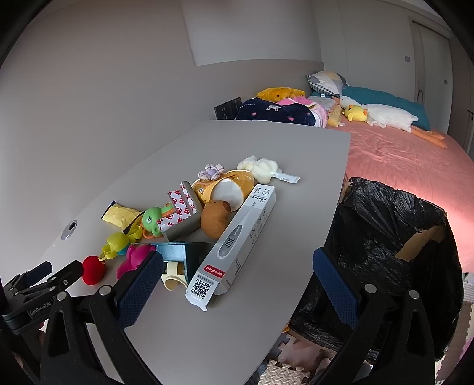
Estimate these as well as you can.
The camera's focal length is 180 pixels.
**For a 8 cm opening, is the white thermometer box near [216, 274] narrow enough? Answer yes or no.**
yes

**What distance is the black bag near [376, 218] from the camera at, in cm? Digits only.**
37.6

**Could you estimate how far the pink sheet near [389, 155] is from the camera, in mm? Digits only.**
748

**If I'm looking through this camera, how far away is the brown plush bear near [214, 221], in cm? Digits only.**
20.2

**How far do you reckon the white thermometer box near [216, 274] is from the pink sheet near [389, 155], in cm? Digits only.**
111.0

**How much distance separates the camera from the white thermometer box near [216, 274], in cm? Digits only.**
15.8

